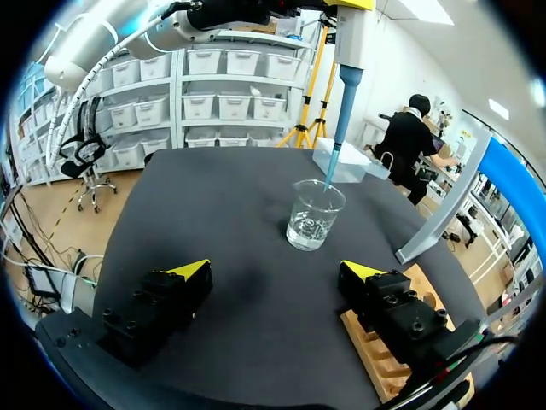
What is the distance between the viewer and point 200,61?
1.05 metres

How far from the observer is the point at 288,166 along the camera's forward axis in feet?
1.44

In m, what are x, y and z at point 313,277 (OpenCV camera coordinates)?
(0.048, 0.100, 0.215)

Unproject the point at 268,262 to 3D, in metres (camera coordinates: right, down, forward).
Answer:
(-0.011, 0.082, 0.223)

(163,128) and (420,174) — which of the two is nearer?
(163,128)

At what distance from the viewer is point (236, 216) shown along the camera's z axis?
0.28m

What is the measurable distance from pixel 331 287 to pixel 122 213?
13.87 inches

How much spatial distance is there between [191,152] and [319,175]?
33.6cm

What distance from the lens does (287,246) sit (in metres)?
0.25

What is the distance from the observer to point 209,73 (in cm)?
116.2

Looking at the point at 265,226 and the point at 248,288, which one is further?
the point at 265,226

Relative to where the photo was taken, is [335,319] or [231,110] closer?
[335,319]

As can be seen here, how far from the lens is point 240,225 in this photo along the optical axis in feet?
0.87

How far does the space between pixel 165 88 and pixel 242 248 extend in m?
2.00

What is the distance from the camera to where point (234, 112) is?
4.624 feet

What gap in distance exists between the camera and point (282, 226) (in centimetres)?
27.8

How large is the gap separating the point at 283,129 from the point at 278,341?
2026mm

